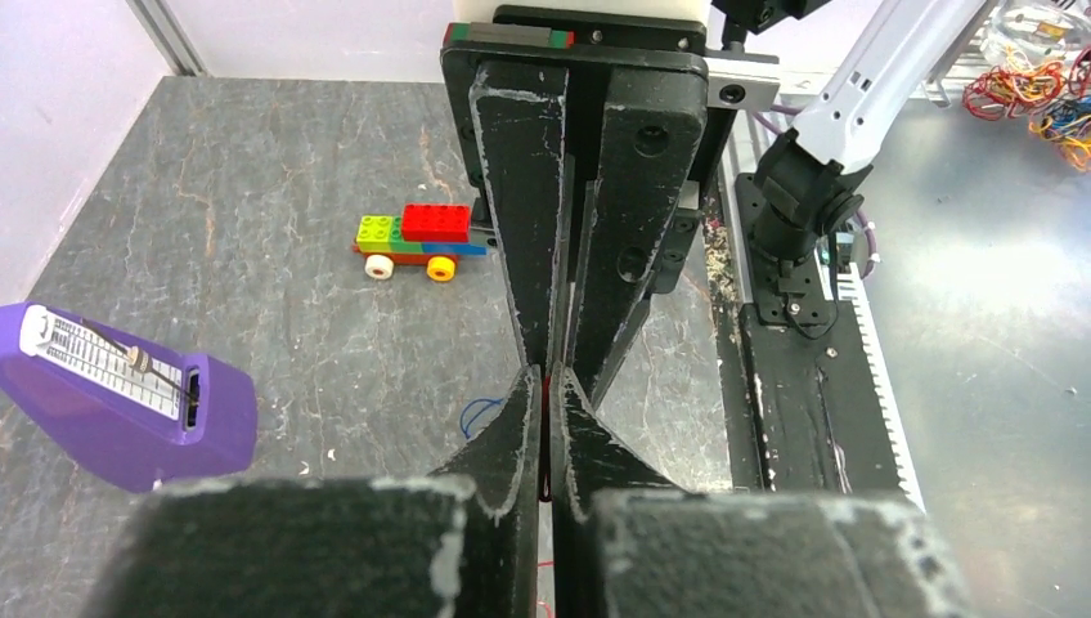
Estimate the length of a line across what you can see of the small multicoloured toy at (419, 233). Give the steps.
Real size ≈ 6.3 cm
Opposite edges: (419, 263), (421, 203)
Size in the image = √((421 − 419)² + (263 − 203)²) = 60 px
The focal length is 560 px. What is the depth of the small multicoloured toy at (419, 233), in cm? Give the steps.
Distance = focal length × real size ÷ size in the image = 560 × 6.3 ÷ 60 = 58.8 cm
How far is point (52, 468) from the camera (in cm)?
47.8
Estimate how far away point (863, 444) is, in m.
0.492
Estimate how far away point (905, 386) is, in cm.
52.2
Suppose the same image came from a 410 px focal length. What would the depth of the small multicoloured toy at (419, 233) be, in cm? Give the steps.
Distance = focal length × real size ÷ size in the image = 410 × 6.3 ÷ 60 = 43.0 cm
